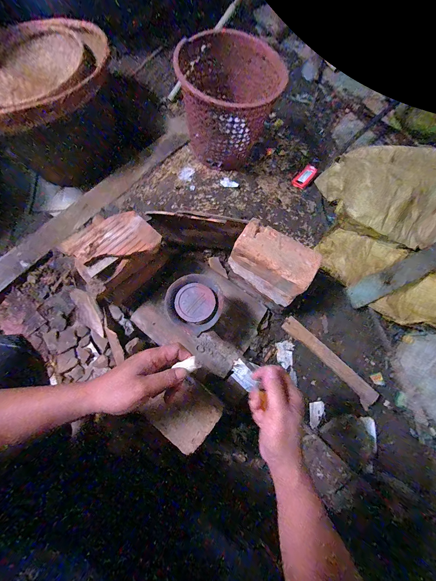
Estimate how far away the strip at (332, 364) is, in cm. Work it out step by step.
Endpoints: (286, 318), (373, 404)
Physical size ≈ 34.4 cm
Size in pixels = √((373 - 286)² + (404 - 318)²) = 122 px
Focal length ≈ 240 px
Distance = focal length · physical size / size in pixels = 240 · 34.4 / 122 = 67.7 cm
